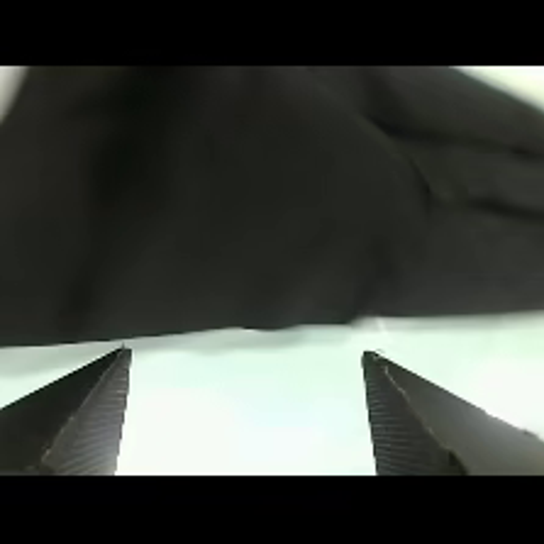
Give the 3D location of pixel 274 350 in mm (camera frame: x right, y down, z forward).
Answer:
(1, 45, 337)

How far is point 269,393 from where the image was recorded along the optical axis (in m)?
0.343

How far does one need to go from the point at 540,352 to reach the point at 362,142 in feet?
0.986

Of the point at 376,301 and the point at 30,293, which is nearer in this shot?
the point at 30,293

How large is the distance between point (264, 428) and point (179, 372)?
0.246 ft

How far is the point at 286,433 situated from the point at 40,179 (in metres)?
0.210

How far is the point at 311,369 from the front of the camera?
14.14 inches

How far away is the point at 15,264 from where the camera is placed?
239 mm

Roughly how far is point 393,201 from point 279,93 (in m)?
0.106

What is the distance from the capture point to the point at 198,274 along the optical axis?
11.58 inches

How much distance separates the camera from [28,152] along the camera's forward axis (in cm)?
23.3

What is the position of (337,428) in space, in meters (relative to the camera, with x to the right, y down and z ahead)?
(0.043, 0.103, 0.387)

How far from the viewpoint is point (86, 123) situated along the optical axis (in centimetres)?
24.5

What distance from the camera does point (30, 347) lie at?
0.252 m

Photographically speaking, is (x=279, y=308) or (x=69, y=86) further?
(x=279, y=308)

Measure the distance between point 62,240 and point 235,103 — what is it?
0.344 feet

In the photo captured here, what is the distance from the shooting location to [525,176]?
432 mm

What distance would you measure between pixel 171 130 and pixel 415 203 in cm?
17.2

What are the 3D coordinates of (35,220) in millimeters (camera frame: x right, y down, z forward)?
(-98, -21, 240)

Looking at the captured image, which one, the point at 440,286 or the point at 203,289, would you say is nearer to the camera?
the point at 203,289

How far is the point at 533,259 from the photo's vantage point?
0.449m
